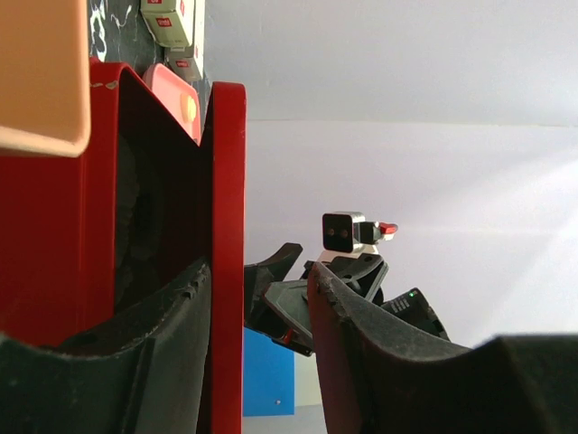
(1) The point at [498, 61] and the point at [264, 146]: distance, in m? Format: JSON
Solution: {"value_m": 0.473}
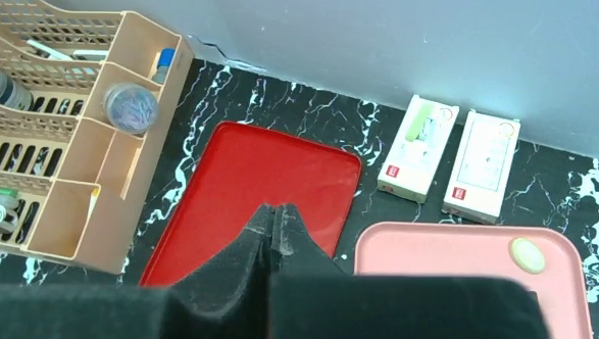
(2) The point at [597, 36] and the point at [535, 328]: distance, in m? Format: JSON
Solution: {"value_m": 0.404}
